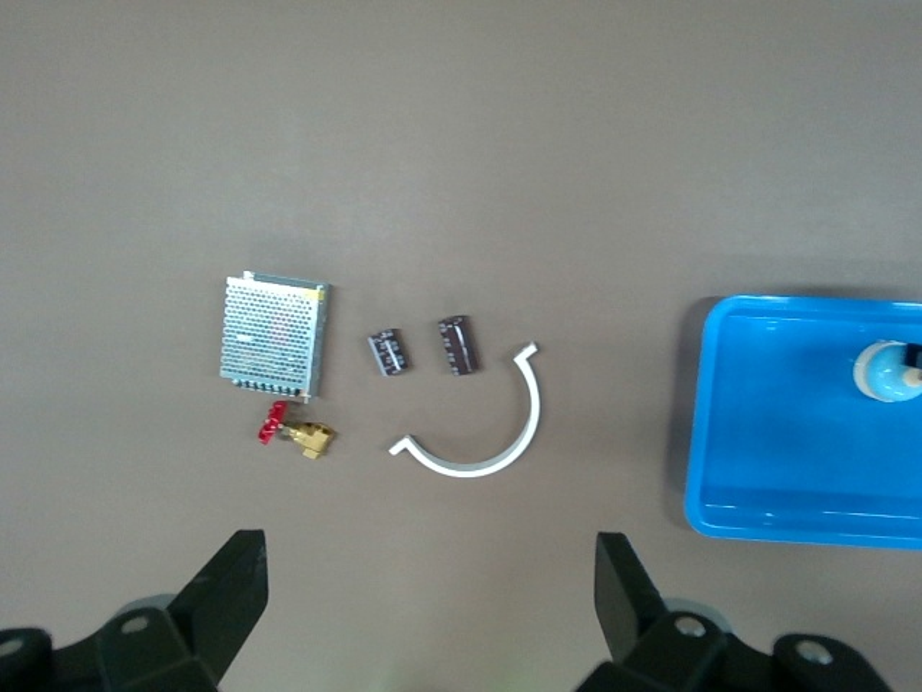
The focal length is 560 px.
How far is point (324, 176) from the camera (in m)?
0.603
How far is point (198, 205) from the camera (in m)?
0.615
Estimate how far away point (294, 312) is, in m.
0.591
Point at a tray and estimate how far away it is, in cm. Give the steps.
Pixel: (801, 460)
Edges: (802, 541), (816, 299)
Apparent span = √((816 − 802)² + (541 − 299)²) = 242 px
Actual span ≈ 26.0 cm
Distance = focal length × actual span ÷ apparent span = 560 × 26.0 ÷ 242 = 60.2 cm
